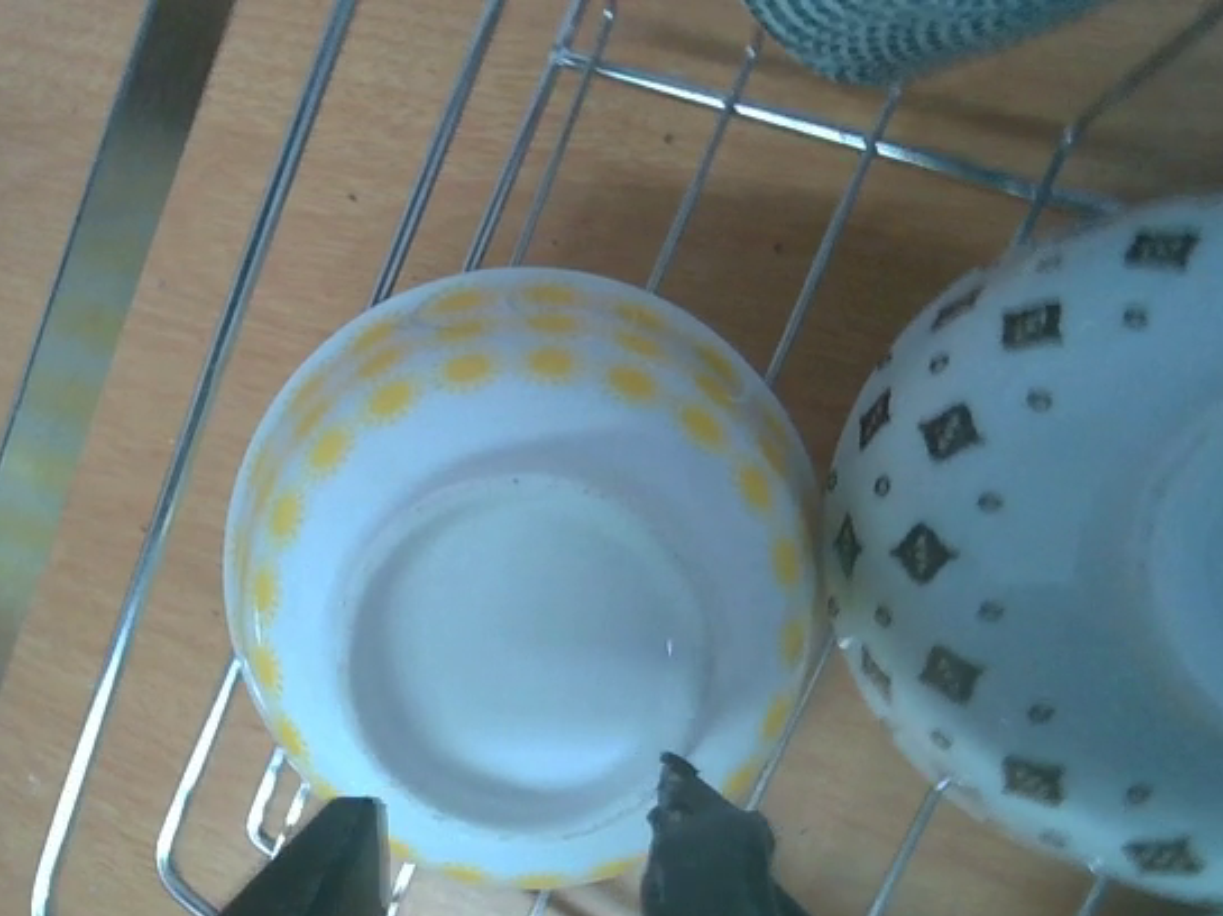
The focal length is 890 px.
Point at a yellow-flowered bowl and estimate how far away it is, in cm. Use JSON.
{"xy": [519, 573], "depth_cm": 12.8}
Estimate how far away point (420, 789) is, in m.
0.129
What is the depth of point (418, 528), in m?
0.126
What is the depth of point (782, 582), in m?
0.139
